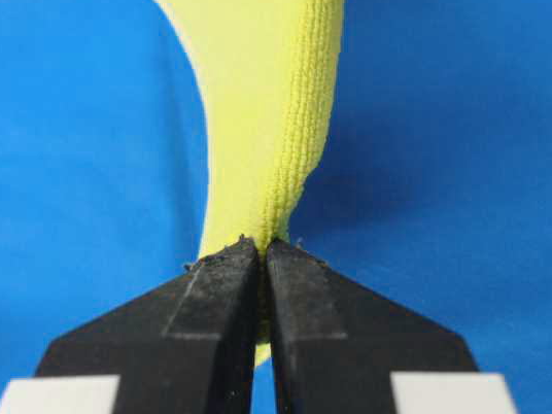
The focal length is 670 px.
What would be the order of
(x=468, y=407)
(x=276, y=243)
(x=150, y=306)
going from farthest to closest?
(x=276, y=243) → (x=150, y=306) → (x=468, y=407)

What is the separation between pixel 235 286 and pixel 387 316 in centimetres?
2.9

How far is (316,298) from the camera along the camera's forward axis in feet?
0.356

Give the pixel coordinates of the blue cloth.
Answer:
(470,176)

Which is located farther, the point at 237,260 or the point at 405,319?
the point at 237,260

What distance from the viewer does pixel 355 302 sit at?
103 millimetres

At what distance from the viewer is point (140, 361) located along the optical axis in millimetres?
82

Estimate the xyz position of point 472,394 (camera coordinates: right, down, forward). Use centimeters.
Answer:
(2.2, 2.1, 7.6)

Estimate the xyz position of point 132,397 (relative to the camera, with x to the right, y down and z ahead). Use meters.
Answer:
(-0.017, 0.022, 0.077)

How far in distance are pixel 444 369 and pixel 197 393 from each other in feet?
0.097

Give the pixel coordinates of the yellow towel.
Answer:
(269, 105)

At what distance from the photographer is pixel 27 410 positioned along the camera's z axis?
0.249 ft

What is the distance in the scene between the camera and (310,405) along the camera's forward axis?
0.256 feet

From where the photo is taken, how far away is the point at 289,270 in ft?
0.412

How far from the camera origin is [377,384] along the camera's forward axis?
78 mm

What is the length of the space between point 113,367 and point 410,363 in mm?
36

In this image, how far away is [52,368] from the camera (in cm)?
8.0

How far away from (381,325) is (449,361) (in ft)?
0.045

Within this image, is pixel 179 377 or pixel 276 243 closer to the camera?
pixel 179 377
